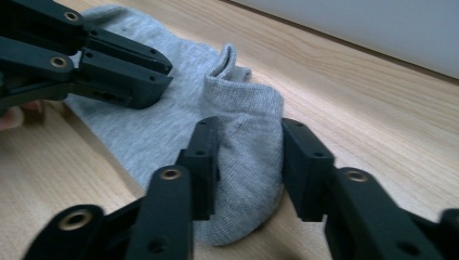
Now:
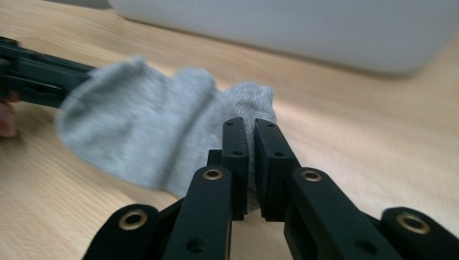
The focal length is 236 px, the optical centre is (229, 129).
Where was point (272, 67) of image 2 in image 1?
[326, 54]
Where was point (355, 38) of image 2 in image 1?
out of view
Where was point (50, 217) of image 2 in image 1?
[29, 200]
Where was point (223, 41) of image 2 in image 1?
[266, 14]
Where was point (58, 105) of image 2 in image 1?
moved
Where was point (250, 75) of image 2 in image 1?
[297, 60]
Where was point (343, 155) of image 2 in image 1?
[417, 184]
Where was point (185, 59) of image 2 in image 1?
[218, 29]
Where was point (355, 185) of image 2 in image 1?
hidden
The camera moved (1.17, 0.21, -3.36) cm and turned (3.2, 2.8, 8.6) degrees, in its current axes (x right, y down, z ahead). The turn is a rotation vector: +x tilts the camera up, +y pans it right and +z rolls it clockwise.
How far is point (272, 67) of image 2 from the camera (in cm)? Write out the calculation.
Same point in image 1: (326, 54)
Lens distortion: small
Without the rotation = (326, 54) rotated by (-3.2, -2.8, -8.6) degrees = (300, 57)
Parallax in x = 300 - 272 = 28 px
Pixels from centre = 300 - 229 = 71 px
Depth = (focal length · move right - pixels from centre · move ahead) / parallax = (236 · 1.17 - 71 · (-3.36)) / 28 = (276.12 - (-238.56)) / 28 = 514.68 / 28 = 18.4 cm
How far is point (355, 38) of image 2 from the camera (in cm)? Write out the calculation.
Same point in image 1: out of view, so can't triangulate
Depth by eye ≈ 14.4 cm
